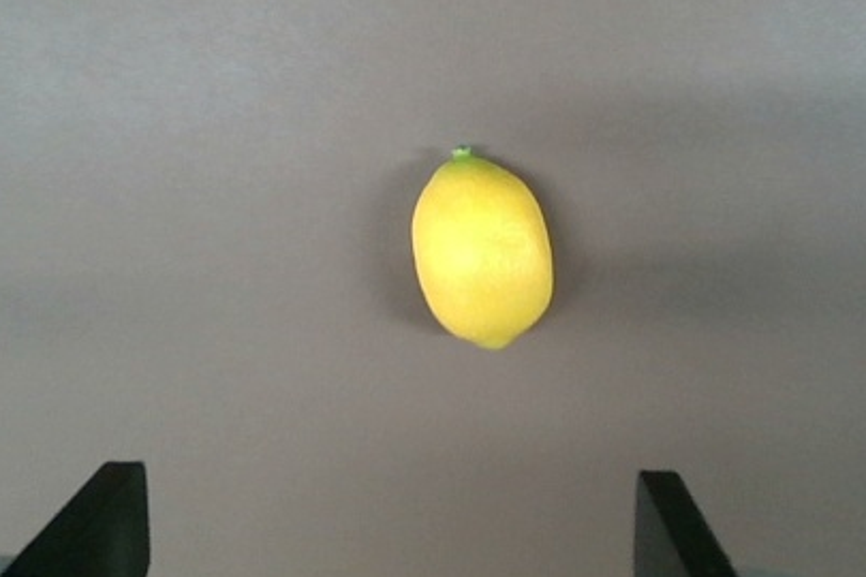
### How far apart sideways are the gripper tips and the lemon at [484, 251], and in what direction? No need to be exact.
3 centimeters to the right

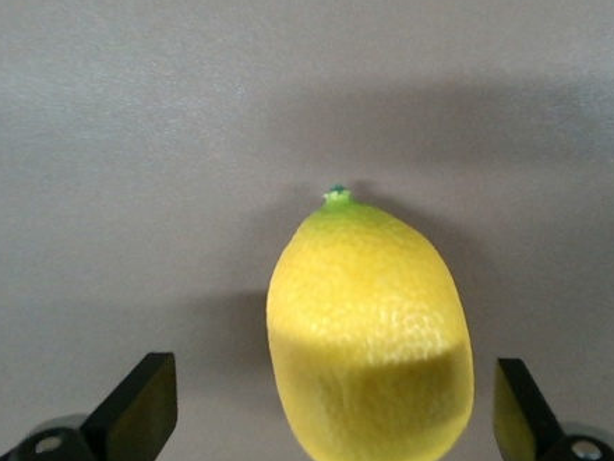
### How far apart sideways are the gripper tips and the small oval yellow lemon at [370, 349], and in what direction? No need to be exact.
1 centimeter to the right

